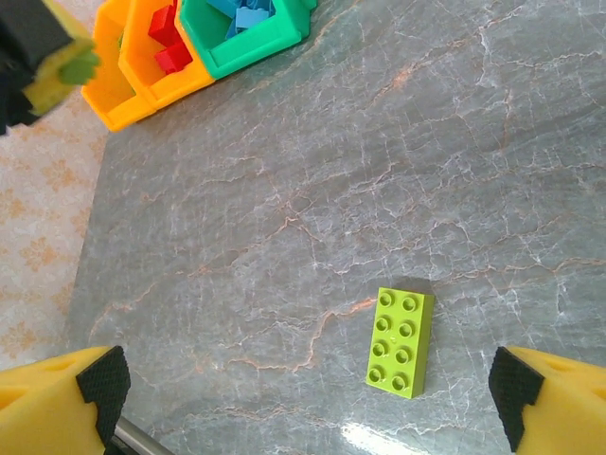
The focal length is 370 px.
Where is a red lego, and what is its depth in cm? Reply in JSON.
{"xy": [173, 59], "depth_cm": 42.0}
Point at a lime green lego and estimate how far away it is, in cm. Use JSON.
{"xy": [402, 317], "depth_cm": 23.4}
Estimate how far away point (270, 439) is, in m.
0.30
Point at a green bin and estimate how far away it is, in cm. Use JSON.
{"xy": [223, 56], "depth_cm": 38.2}
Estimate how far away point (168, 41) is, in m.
0.47
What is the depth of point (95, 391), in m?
0.08
